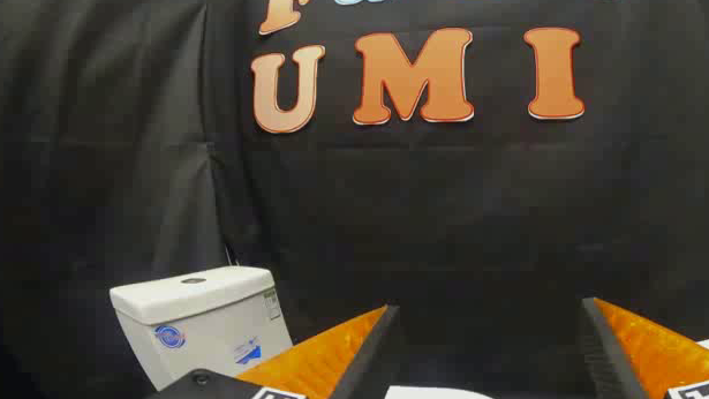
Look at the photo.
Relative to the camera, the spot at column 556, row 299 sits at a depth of 107 cm.
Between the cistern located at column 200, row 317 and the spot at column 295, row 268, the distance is 88 cm.
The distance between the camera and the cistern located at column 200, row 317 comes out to 63 cm.
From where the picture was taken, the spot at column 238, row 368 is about 67 cm away.
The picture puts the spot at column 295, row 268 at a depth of 150 cm.
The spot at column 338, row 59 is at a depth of 134 cm.
